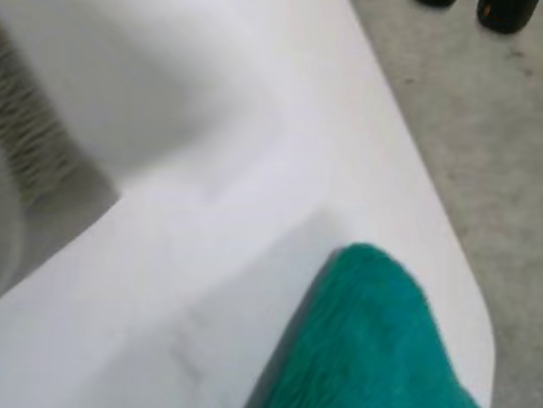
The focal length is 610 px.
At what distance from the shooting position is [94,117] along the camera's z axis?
0.673 feet

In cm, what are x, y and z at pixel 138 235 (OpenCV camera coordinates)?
(-4.6, 1.1, 20.8)

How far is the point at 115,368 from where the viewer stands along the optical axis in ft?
0.602

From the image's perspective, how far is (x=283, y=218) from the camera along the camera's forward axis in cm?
29.5

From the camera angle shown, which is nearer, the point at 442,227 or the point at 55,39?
the point at 55,39

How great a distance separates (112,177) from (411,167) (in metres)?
0.361

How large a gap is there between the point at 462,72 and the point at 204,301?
37.3 centimetres

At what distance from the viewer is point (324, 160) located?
36.0 cm

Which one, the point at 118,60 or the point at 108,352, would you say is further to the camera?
the point at 118,60

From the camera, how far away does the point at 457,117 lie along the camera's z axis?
530mm

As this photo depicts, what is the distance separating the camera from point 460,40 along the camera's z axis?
0.503m

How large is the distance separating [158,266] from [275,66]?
169mm

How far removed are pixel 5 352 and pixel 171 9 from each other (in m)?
0.167

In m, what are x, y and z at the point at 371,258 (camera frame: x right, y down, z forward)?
(0.049, 0.026, 0.301)

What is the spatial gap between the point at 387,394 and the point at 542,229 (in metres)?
0.368

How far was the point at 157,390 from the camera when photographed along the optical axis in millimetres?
196

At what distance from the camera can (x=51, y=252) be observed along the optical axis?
0.172 metres

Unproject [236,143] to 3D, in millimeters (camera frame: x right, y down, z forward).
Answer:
(-16, -28, 279)

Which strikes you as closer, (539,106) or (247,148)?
(247,148)

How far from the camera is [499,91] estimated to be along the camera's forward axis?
508mm

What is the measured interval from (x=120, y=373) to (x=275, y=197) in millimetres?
132

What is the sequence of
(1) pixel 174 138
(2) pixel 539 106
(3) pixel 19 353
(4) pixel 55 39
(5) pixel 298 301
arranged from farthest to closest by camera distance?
(2) pixel 539 106 > (5) pixel 298 301 > (1) pixel 174 138 > (4) pixel 55 39 > (3) pixel 19 353

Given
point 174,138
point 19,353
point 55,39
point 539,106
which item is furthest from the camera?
point 539,106
